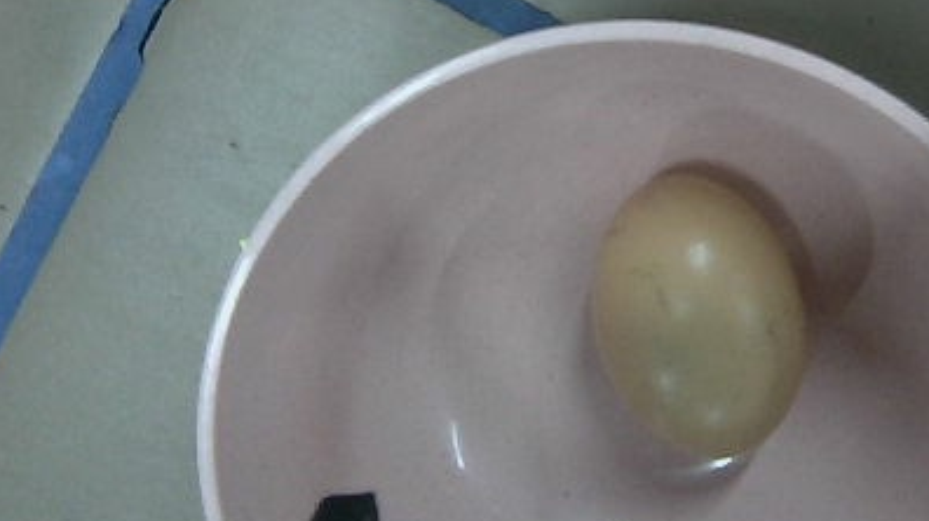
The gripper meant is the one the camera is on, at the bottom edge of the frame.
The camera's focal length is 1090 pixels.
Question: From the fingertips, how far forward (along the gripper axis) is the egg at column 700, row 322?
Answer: About 4.8 centimeters.

